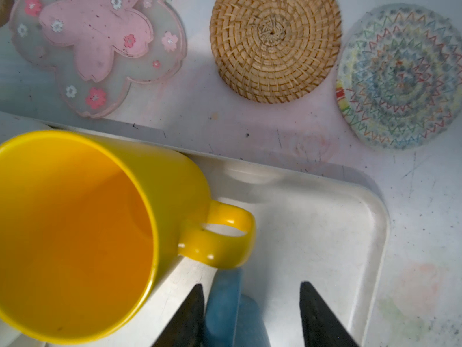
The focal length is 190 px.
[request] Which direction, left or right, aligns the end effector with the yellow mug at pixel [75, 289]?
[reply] left
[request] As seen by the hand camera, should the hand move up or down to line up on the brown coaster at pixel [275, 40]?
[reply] up
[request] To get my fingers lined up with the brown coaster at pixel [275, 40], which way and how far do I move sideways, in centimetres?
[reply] right: 2.1 cm
